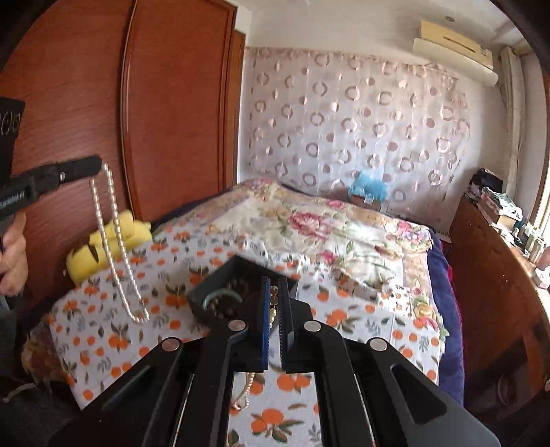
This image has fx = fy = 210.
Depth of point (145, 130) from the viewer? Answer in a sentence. From where the picture was taken, point (145, 130) is about 30.9 inches away.
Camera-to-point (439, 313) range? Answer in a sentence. Relative to the camera, point (439, 313) sits at a depth of 24.9 inches.
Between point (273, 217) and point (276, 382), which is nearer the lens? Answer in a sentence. In the depth comparison of point (276, 382) and point (273, 217), the closer one is point (276, 382).
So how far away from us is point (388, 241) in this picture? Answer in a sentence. The z-distance from the camera to point (388, 241) is 43.0 inches.
